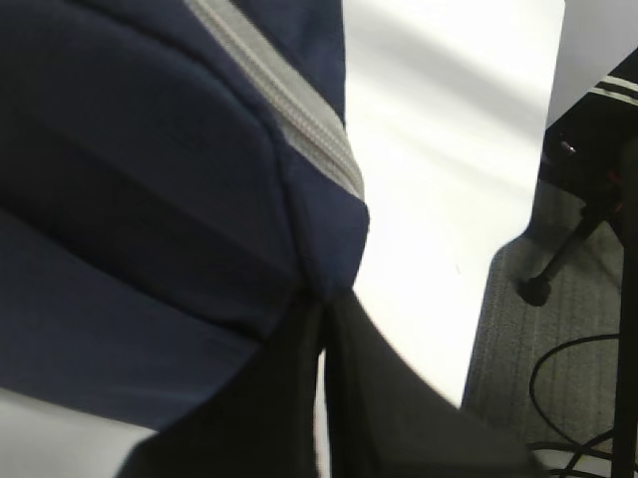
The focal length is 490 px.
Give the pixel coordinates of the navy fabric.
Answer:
(151, 199)

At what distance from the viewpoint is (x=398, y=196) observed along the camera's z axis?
275mm

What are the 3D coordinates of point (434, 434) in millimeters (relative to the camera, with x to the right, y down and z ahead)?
(14, 27, 62)

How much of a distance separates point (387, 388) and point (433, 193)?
22.0 centimetres

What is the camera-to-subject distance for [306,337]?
0.092 metres

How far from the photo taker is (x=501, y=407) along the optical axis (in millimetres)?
1185

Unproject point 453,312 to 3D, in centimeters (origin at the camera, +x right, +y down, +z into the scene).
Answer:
(6.8, 4.5, 24.9)

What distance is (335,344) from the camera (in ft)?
0.318

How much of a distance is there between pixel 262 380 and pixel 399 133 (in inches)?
9.60

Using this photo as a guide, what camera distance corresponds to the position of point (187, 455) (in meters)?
0.054

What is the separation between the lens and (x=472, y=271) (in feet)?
0.871

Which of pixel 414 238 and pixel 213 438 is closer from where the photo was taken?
pixel 213 438

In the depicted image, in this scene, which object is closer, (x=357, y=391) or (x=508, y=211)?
(x=357, y=391)

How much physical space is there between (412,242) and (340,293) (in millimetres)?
153

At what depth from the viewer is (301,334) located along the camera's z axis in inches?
3.67

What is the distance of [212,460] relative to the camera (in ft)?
0.174

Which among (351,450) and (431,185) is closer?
(351,450)

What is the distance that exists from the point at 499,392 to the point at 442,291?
108.9 centimetres
